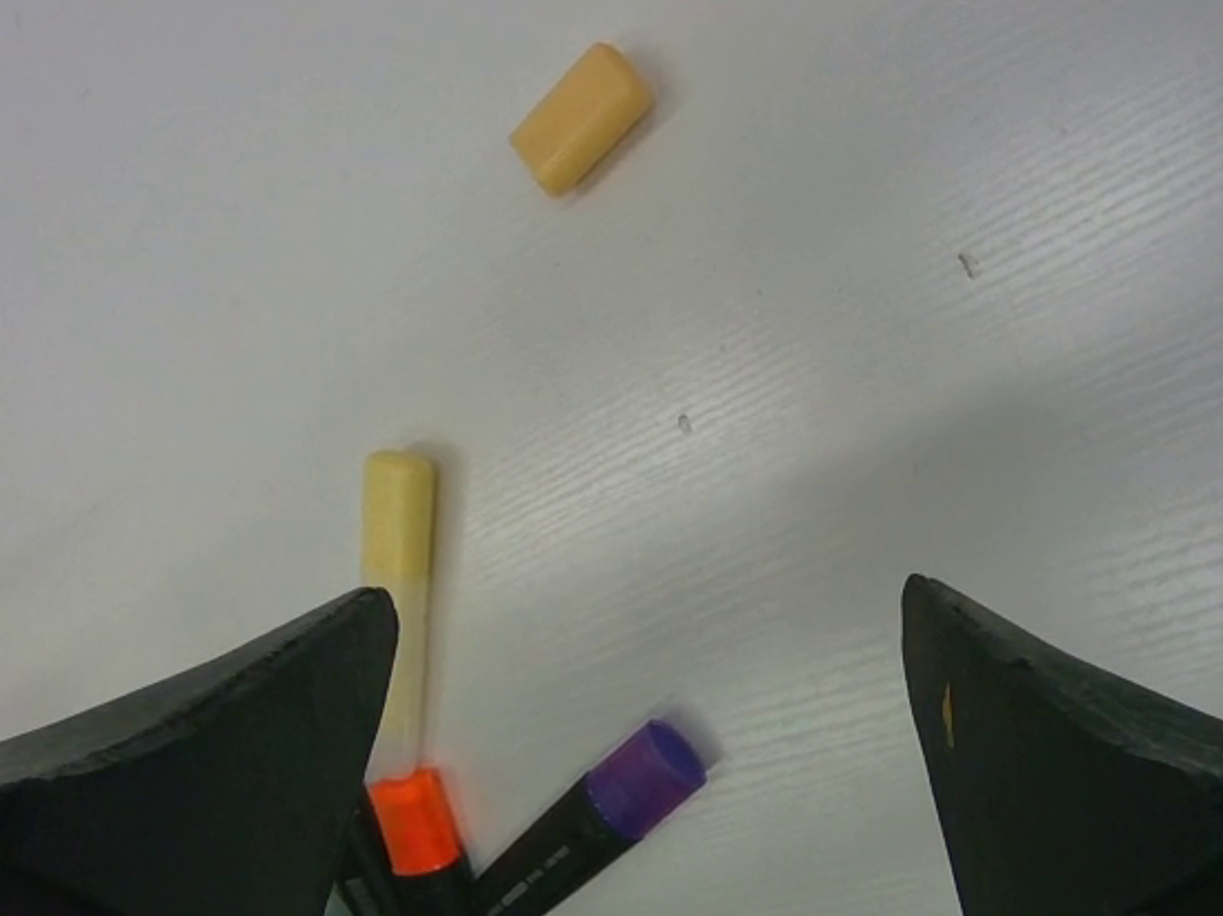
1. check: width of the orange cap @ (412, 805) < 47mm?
yes
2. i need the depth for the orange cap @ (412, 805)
308mm
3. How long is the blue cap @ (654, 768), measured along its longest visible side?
36mm
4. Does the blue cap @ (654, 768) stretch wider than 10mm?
yes
